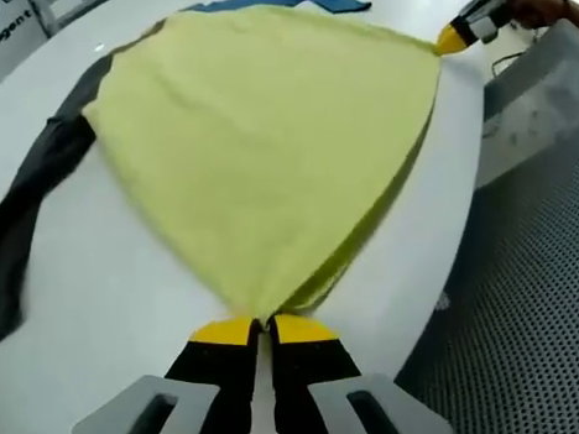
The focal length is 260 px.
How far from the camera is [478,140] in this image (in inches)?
7.57

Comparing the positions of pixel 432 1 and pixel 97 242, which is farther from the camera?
pixel 432 1

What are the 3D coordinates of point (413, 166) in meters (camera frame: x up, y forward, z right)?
(0.036, 0.179, 0.094)

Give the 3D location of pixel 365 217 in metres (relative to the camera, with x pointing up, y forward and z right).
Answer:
(0.000, 0.161, 0.048)

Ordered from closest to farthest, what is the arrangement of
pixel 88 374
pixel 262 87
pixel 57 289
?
pixel 88 374 < pixel 57 289 < pixel 262 87

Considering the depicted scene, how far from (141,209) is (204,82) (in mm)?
138

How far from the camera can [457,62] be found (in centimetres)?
25.5

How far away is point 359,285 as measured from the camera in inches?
5.64

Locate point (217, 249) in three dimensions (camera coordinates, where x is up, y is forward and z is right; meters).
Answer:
(-0.019, 0.151, -0.043)

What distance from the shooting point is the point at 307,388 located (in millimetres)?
59

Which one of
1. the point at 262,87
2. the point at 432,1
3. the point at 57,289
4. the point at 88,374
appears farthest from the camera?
the point at 432,1

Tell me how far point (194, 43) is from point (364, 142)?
0.247 meters

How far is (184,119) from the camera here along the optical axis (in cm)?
19.4

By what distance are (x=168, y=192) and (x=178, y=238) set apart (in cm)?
3.5

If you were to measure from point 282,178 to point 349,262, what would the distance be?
0.068 metres

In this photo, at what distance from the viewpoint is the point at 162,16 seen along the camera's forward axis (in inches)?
13.47

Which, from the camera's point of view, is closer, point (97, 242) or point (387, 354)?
point (387, 354)

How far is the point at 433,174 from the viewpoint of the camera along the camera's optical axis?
0.575ft

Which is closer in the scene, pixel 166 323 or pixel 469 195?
pixel 166 323

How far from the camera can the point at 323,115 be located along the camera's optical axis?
19.8 centimetres

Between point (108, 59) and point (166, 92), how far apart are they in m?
0.180

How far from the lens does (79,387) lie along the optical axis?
0.105 m

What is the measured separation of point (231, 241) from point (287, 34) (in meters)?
0.263
